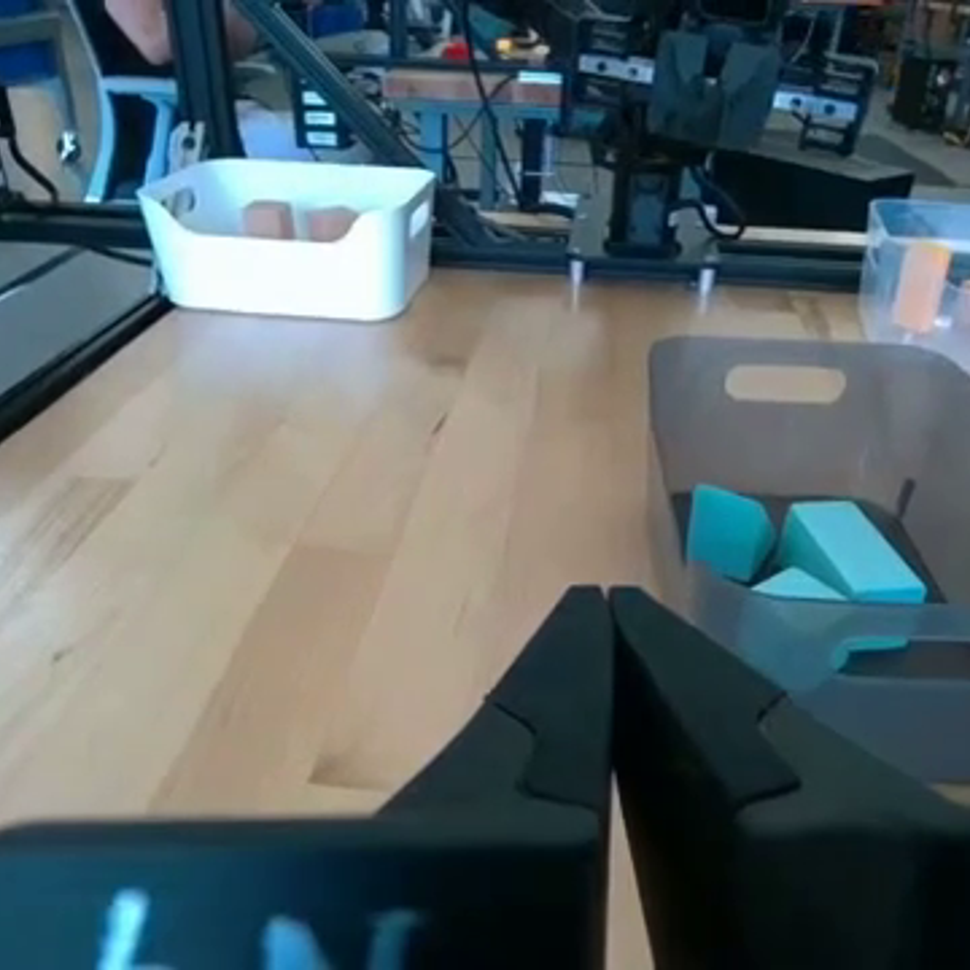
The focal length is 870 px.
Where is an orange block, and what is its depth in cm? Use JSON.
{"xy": [920, 295], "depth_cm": 58.8}
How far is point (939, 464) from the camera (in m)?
0.397
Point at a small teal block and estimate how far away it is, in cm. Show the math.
Pixel: (836, 548)
Edges: (787, 520), (926, 586)
Size in the image = √((926 − 787)² + (586 − 520)²) = 154 px
Physical size ≈ 6.1 cm
Depth = focal length × physical size ÷ size in the image = 870 × 6.1 ÷ 154 = 34.5 cm
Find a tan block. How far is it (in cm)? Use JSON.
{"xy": [268, 216], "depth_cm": 66.4}
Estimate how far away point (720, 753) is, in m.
0.065
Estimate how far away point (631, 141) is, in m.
0.696
